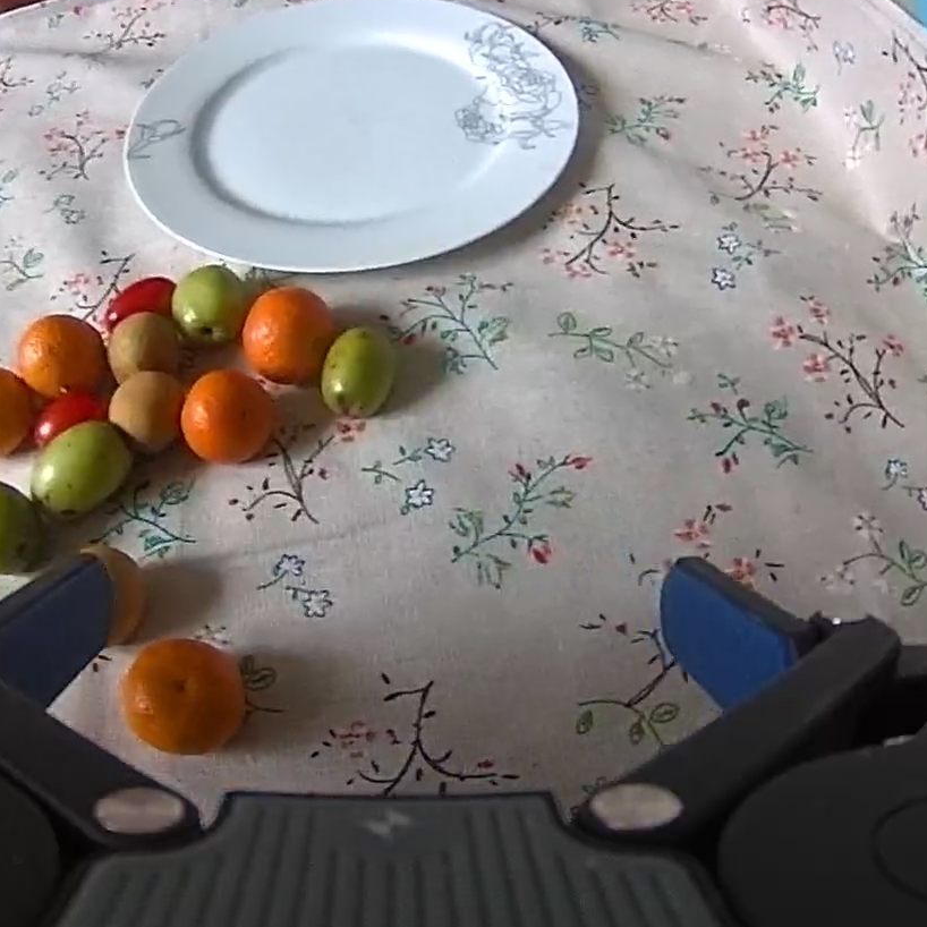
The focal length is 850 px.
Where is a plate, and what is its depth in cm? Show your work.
Location: (170, 168)
Opposite edges: (123, 164), (581, 105)
Span in pixels = √((581 - 123)² + (164 - 105)²) = 462 px
Actual span ≈ 20.4 cm
Distance from the camera = focal length × actual span / span in pixels = 850 × 20.4 / 462 = 37.5 cm
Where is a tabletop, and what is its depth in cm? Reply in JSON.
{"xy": [852, 306], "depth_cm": 28.7}
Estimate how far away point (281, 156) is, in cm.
36.6
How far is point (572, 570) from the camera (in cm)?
24.0
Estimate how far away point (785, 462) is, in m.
0.251
